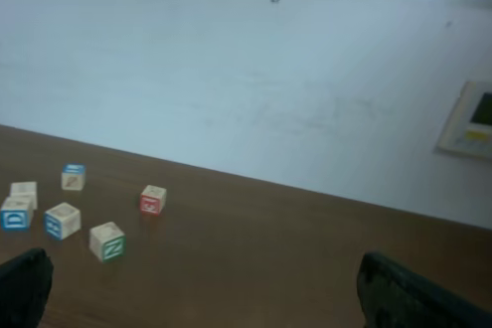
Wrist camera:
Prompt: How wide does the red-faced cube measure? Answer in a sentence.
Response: The real-world width of the red-faced cube is close to 37 millimetres.

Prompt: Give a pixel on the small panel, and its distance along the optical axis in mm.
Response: x=489, y=119, 540 millimetres

